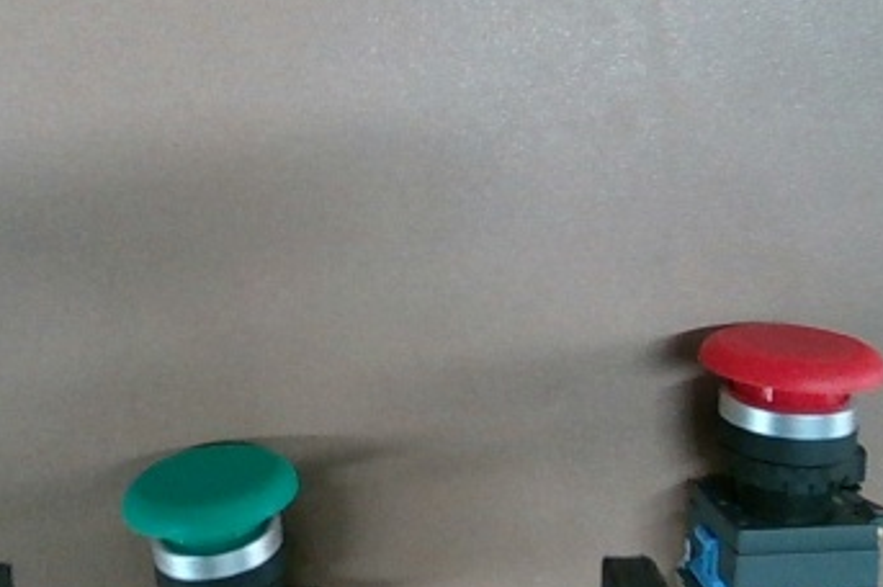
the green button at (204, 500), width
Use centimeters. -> 3.7
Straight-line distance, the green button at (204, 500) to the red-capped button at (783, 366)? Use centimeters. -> 12.6
